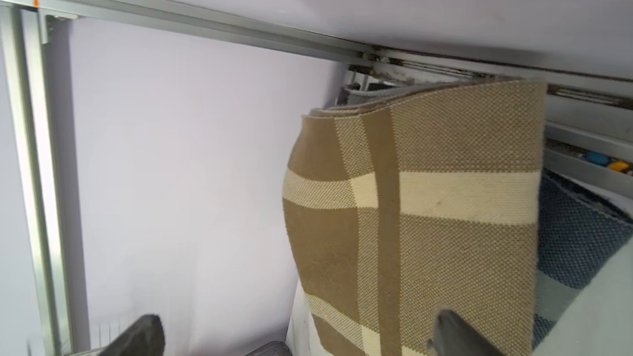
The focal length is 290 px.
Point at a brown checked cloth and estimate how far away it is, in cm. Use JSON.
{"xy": [412, 177], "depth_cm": 22.6}
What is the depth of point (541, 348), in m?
0.227
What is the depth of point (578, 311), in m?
0.208
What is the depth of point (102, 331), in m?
0.462
